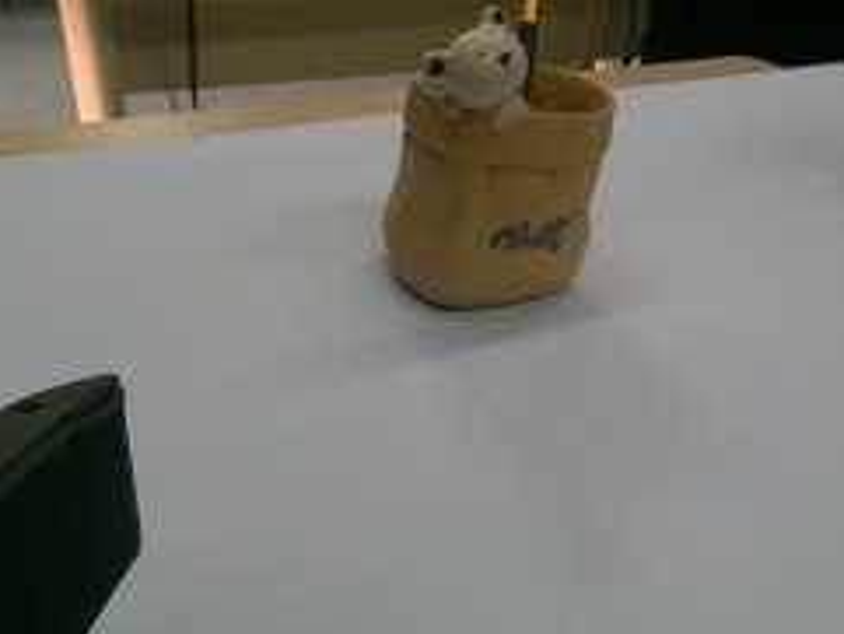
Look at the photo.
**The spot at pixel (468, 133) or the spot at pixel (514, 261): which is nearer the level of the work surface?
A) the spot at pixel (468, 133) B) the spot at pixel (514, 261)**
B

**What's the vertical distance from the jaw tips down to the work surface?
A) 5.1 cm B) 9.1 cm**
B

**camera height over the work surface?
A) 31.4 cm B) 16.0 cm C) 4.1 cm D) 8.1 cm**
B

